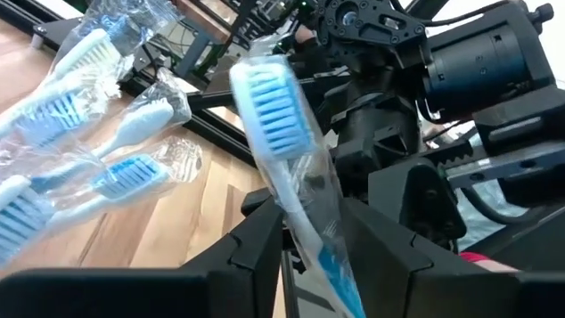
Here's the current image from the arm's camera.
* **the wrapped blue-bristled toothbrush at x=272, y=106 depth from viewpoint:** 9 centimeters
* **farther object (the point at x=385, y=256 | the point at x=367, y=84):** The point at x=367, y=84
* **the point at x=164, y=226 distance to camera:** 32 centimeters
* **depth of the point at x=257, y=94:** 9 centimeters
* **distance from camera to the point at x=503, y=38:** 18 centimeters
* **the point at x=45, y=243 vs the point at x=199, y=38 nearer:** The point at x=45, y=243
